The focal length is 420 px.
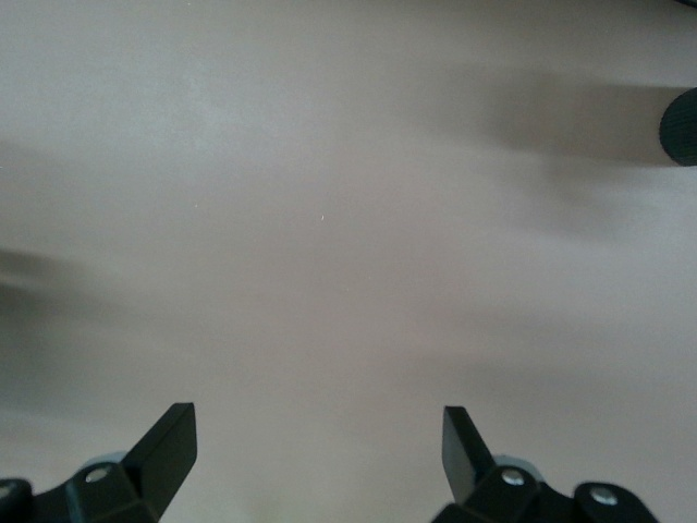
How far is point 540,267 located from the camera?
55.8 cm

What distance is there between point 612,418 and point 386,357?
0.329 meters

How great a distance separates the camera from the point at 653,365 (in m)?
0.570

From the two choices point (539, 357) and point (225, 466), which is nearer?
point (539, 357)

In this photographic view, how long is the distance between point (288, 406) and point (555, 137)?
0.514 metres

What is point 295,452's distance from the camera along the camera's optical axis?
2.037ft

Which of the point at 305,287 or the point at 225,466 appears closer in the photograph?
the point at 305,287

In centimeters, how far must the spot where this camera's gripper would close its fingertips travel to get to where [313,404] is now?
46.9

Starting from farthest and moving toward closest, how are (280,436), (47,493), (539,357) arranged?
(280,436) > (539,357) > (47,493)

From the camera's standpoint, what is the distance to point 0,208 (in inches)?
23.05

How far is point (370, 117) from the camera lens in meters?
0.540

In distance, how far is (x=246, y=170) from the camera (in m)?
0.559

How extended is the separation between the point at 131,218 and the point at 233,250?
14.9cm

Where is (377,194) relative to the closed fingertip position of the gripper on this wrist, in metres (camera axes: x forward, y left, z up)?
(0.391, -0.045, 0.150)

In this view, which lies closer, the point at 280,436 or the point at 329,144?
the point at 329,144

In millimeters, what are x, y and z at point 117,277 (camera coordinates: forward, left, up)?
(593, 332, -20)

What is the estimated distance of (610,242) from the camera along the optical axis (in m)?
0.548

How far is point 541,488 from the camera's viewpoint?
0.342 feet

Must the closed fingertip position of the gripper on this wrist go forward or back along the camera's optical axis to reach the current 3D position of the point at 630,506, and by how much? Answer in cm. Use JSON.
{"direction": "back", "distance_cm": 7.1}

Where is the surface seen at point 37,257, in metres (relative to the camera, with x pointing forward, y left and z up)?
(0.594, 0.447, 0.008)

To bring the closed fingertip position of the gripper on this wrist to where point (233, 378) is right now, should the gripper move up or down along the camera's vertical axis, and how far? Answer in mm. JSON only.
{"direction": "down", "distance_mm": 107}

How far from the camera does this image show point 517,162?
538mm

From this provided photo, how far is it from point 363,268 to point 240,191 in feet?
0.640

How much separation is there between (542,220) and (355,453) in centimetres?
42.0

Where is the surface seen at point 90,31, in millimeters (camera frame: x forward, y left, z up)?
(541, 337, 301)

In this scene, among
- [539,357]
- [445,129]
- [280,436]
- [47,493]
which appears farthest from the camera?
[280,436]

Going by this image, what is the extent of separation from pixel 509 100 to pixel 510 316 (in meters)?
0.281
